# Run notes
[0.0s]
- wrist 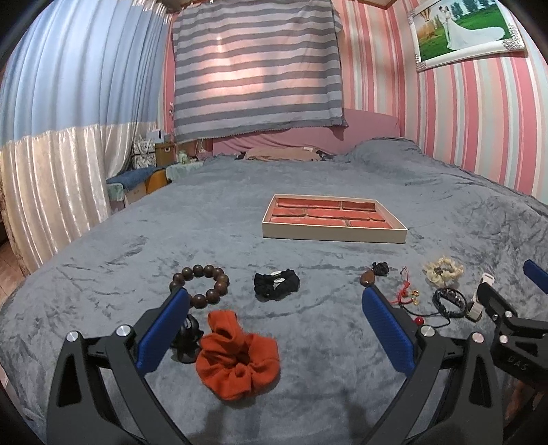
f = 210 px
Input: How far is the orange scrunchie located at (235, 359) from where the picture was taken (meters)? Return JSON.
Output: {"answer_m": 0.171}
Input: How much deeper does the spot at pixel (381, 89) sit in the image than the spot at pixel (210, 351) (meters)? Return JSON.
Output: {"answer_m": 1.621}
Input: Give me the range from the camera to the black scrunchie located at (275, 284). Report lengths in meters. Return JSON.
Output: {"answer_m": 0.305}
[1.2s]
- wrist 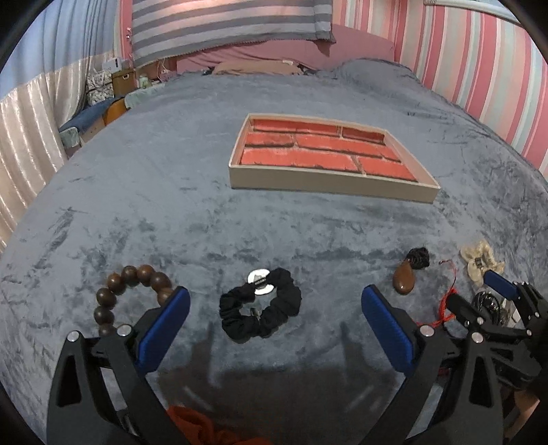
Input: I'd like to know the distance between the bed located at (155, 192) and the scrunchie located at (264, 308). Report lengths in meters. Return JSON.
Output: {"answer_m": 0.225}
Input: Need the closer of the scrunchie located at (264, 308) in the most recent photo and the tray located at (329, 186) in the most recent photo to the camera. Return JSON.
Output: {"answer": "scrunchie"}
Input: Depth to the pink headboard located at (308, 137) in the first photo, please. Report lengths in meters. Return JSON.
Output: {"answer_m": 1.928}
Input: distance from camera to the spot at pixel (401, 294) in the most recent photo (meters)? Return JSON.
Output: {"answer_m": 0.175}
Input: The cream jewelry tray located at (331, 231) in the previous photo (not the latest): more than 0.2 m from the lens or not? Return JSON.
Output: {"answer": true}
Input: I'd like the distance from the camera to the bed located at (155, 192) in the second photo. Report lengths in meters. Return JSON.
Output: {"answer_m": 0.267}
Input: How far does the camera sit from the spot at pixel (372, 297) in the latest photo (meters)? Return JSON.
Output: {"answer_m": 0.096}
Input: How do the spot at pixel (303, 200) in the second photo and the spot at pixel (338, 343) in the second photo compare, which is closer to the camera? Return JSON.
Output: {"answer": "spot at pixel (338, 343) in the second photo"}
